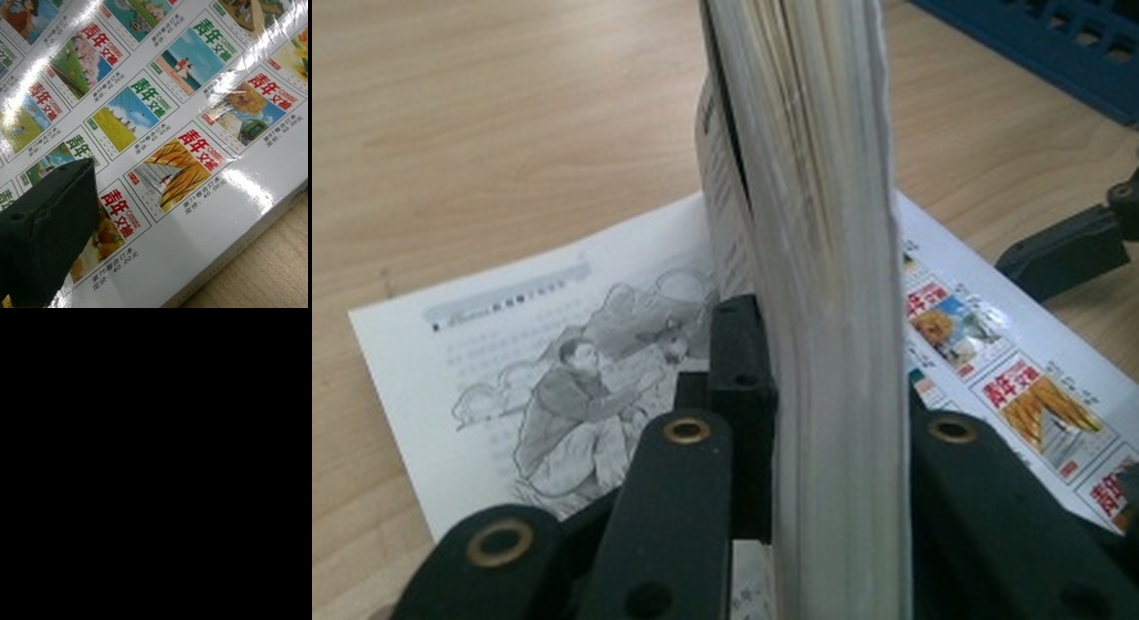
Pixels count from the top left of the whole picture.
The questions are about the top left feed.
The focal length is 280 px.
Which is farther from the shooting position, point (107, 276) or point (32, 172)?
point (32, 172)

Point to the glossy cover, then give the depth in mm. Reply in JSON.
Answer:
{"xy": [177, 96], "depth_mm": 119}

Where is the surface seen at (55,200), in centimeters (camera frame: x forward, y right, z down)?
(7.0, -2.3, 1.1)

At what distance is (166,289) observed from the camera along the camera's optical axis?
82 millimetres

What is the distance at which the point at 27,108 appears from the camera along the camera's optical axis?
0.471 ft

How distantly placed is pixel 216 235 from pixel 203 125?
4.3 cm

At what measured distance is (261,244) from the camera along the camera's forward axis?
93 millimetres

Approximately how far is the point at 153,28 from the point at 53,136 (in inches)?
2.73

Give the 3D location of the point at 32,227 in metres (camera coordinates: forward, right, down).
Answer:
(0.062, -0.025, 0.015)

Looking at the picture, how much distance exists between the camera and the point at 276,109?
10.0cm

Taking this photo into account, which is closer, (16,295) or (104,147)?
(16,295)

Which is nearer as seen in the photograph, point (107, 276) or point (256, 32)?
point (107, 276)

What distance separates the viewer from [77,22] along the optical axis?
149 mm

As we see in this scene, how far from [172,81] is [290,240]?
0.264 ft

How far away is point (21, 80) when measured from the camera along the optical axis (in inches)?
5.99

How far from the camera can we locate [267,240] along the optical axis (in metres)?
0.093

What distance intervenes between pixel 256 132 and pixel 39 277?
78mm

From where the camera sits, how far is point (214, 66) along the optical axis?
0.394ft
